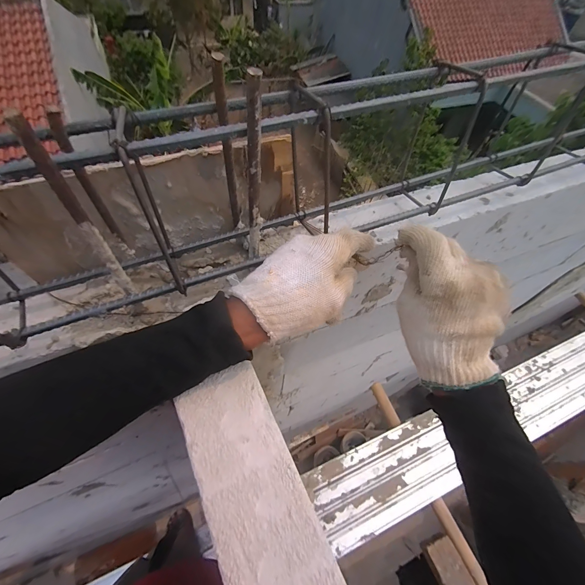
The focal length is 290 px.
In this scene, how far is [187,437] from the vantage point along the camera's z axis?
0.784 ft

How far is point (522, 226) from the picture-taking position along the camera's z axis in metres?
0.504

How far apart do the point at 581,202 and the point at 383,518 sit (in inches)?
51.45

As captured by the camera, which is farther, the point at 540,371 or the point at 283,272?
the point at 540,371

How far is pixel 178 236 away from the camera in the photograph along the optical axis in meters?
0.348

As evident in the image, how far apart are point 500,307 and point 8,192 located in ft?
1.436

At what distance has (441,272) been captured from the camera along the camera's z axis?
25.9 cm

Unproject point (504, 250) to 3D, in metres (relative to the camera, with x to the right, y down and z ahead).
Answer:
(0.410, -0.082, 0.561)

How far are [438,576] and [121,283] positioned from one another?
1512mm

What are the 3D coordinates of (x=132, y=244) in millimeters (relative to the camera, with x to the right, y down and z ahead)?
(-182, -55, 329)

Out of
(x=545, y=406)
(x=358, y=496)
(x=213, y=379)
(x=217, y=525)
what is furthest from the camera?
(x=545, y=406)

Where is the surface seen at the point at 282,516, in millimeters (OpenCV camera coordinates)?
(-8, 166, 215)

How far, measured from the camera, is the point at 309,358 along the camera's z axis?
646mm

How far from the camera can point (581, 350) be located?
1612 millimetres

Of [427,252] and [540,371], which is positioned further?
[540,371]

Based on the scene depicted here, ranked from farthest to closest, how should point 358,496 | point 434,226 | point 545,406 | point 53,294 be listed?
point 545,406
point 358,496
point 434,226
point 53,294

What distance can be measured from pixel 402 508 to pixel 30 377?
1475 mm

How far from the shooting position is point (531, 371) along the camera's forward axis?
62.87 inches

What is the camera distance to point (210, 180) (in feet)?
1.013

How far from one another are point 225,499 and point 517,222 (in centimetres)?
56.5

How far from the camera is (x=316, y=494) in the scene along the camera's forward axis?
1.236m

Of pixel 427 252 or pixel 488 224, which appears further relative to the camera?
pixel 488 224

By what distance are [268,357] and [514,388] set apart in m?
1.661
